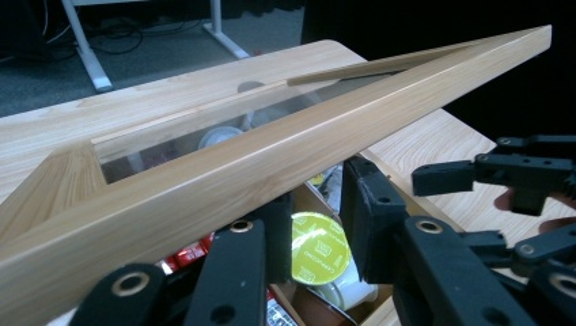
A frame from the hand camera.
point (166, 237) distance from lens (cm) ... 6.4
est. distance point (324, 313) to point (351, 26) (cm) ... 110.6
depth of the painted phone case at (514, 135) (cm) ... Not visible.
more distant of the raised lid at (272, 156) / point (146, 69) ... point (146, 69)
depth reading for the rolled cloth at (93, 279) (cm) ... Not in the image.
